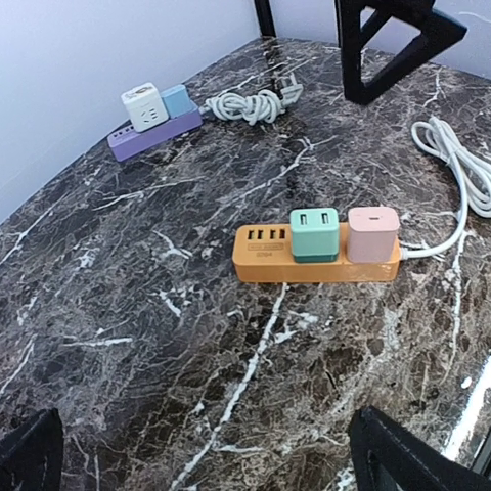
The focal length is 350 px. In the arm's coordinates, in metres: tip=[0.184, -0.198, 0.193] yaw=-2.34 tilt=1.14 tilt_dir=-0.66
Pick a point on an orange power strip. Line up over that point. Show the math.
Orange power strip: pixel (264, 260)
Going straight down, the gripper lands at: (269, 470)
Error right in the picture ≈ 0.016 m
Error up in the picture ≈ 0.179 m
Picture right, in the arm's axes = (cos(yaw), sin(yaw)) = (cos(-2.34), sin(-2.34)) = (-0.696, -0.718)
Picture up, in the arm's axes = (-sin(yaw), cos(yaw)) = (0.718, -0.696)
Move = error right · picture right + error up · picture up = 0.016 · (-0.696, -0.718) + 0.179 · (0.718, -0.696) = (0.117, -0.136) m
New position = tip + move = (0.184, -0.198) + (0.117, -0.136) = (0.301, -0.334) m
Distance to move = √(0.117² + (-0.136)²) = 0.179 m
Lined up before the move (within 0.02 m)? 0.179 ≥ 0.02, so no
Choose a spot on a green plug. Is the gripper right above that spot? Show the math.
Green plug: pixel (314, 225)
Going straight down, the gripper lands at: (269, 470)
Error right in the picture ≈ 0.063 m
Error up in the picture ≈ 0.169 m
Picture right, in the arm's axes = (cos(yaw), sin(yaw)) = (cos(-2.34), sin(-2.34)) = (-0.696, -0.718)
Picture up, in the arm's axes = (-sin(yaw), cos(yaw)) = (0.718, -0.696)
Move = error right · picture right + error up · picture up = 0.063 · (-0.696, -0.718) + 0.169 · (0.718, -0.696) = (0.077, -0.163) m
New position = tip + move = (0.184, -0.198) + (0.077, -0.163) = (0.261, -0.361) m
Distance to move = √(0.077² + (-0.163)²) = 0.180 m
Lined up (within 0.02 m)? 0.180 ≥ 0.02, so no
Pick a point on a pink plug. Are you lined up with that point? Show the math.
Pink plug: pixel (372, 224)
Going straight down, the gripper lands at: (269, 470)
Error right in the picture ≈ 0.111 m
Error up in the picture ≈ 0.162 m
Picture right, in the arm's axes = (cos(yaw), sin(yaw)) = (cos(-2.34), sin(-2.34)) = (-0.696, -0.718)
Picture up, in the arm's axes = (-sin(yaw), cos(yaw)) = (0.718, -0.696)
Move = error right · picture right + error up · picture up = 0.111 · (-0.696, -0.718) + 0.162 · (0.718, -0.696) = (0.039, -0.192) m
New position = tip + move = (0.184, -0.198) + (0.039, -0.192) = (0.223, -0.390) m
Distance to move = √(0.039² + (-0.192)²) = 0.196 m
Lined up (within 0.02 m)? 0.196 ≥ 0.02, so no
